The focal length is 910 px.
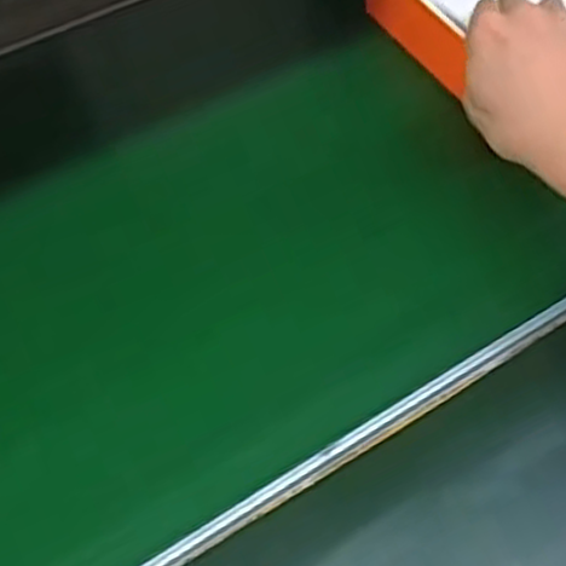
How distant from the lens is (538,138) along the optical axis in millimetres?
453

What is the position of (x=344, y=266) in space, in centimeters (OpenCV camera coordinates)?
(4.7, -1.3, 68.9)

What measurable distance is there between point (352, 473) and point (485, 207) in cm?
26.5

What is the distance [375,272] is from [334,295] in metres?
0.036

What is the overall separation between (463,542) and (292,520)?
8.2 centimetres

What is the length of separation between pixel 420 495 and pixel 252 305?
0.297 metres

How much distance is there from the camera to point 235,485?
0.666 metres

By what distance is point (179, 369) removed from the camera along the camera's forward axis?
0.698 m

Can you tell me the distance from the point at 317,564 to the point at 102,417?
296 millimetres

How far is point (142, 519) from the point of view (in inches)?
26.04

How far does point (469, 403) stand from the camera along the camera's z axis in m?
0.463

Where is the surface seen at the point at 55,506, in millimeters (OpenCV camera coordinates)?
(-152, 151, 653)

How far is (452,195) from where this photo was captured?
0.660 meters

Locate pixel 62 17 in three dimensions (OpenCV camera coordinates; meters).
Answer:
(-0.172, -0.211, 0.747)

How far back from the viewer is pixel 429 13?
0.592 m

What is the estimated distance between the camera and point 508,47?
1.569 feet

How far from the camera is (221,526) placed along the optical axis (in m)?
0.454
